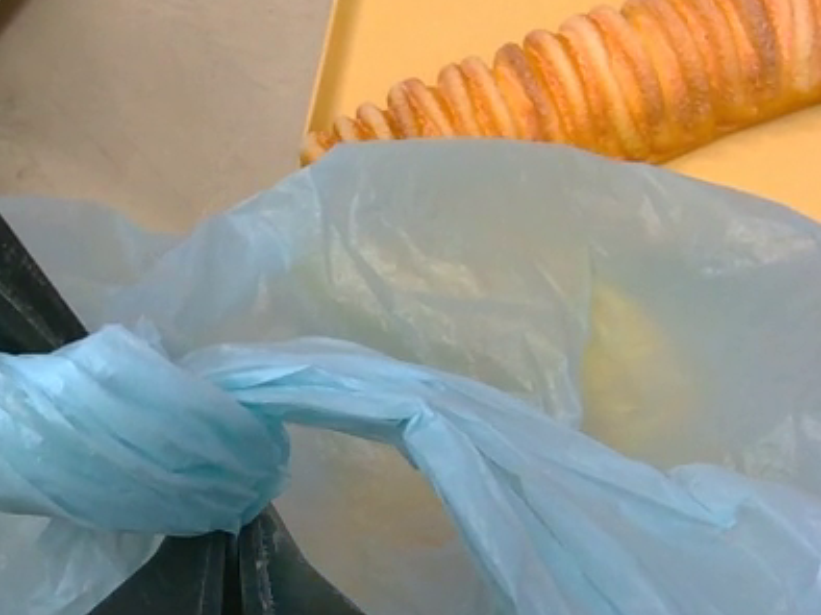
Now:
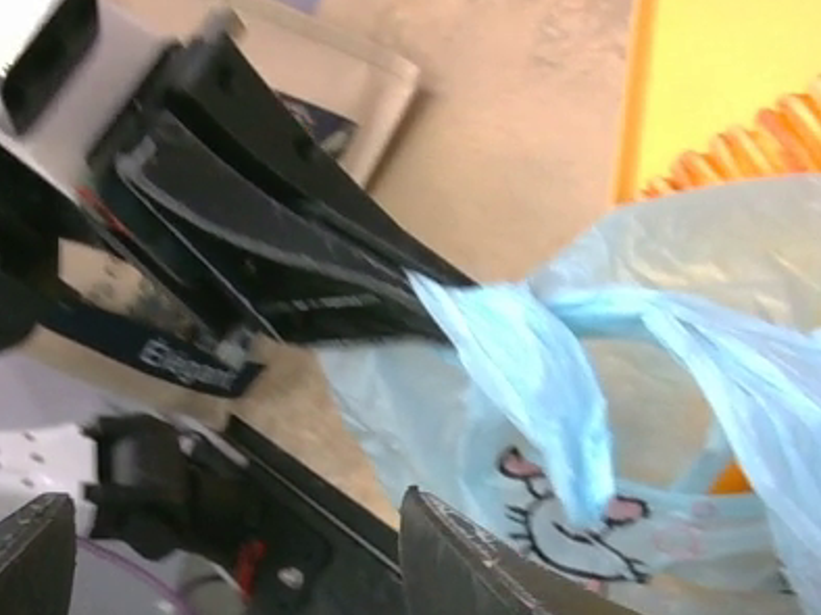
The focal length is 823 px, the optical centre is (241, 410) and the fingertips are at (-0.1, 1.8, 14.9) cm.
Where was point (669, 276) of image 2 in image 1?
[404, 272]
